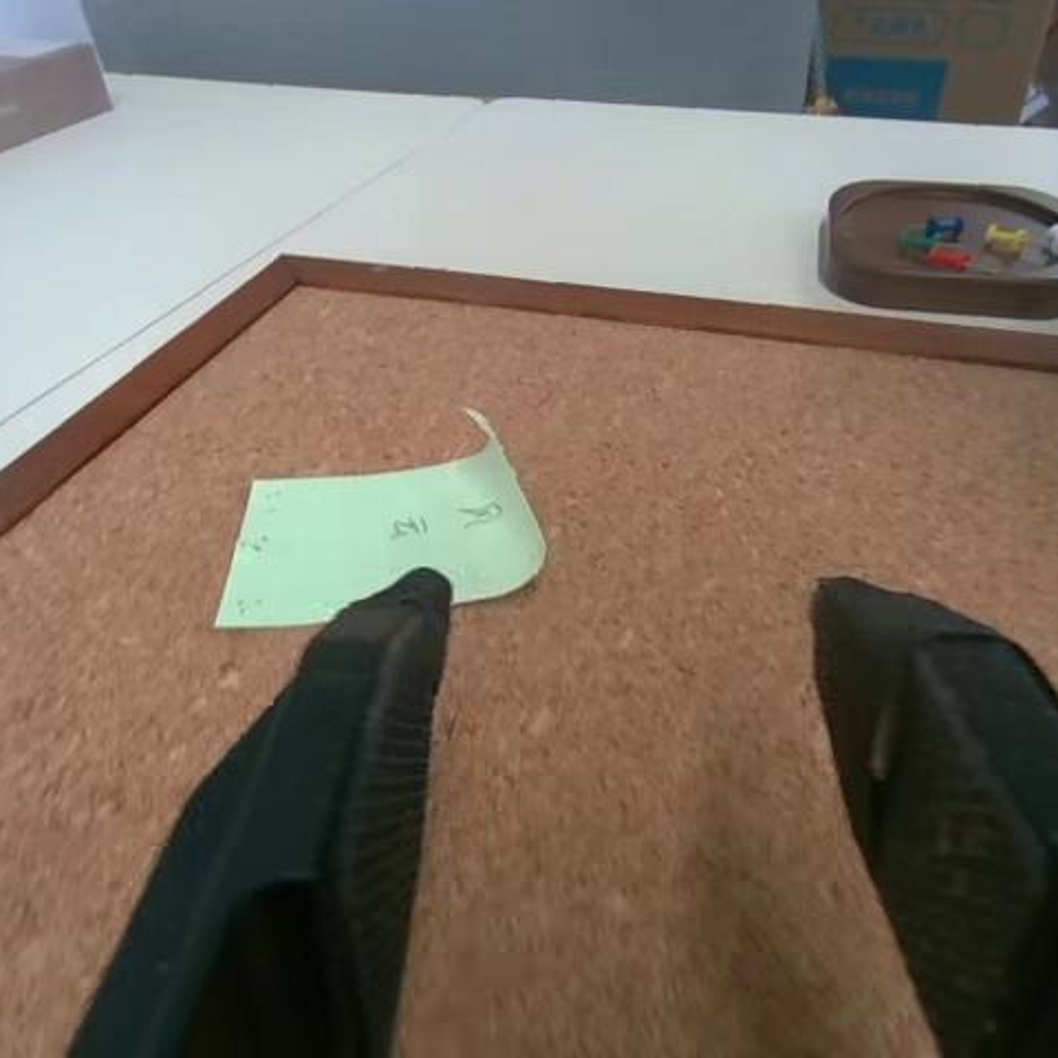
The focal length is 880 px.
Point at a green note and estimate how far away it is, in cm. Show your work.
Location: (322, 541)
Opposite edges: (225, 588), (518, 491)
Apparent size = √((518 − 225)² + (588 − 491)²) = 309 px
Real size ≈ 6.8 cm
Distance = focal length × real size ÷ apparent size = 880 × 6.8 ÷ 309 = 19.4 cm
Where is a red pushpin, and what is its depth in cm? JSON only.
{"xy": [948, 258], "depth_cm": 29.6}
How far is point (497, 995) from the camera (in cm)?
12.1
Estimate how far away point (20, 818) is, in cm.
14.5
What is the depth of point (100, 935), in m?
0.129
